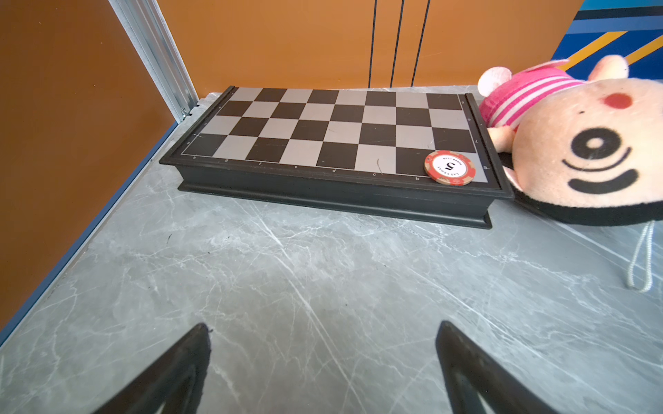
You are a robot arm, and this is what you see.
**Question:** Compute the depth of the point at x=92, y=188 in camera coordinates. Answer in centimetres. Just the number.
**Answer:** 28.0

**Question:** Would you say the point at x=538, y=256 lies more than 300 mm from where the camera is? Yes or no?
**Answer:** no

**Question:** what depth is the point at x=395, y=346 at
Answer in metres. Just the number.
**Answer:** 0.153

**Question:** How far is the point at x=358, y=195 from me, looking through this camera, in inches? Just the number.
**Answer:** 8.3

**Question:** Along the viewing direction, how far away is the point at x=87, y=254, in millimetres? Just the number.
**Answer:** 216

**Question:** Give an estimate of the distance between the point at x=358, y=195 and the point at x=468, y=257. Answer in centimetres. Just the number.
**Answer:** 10.0

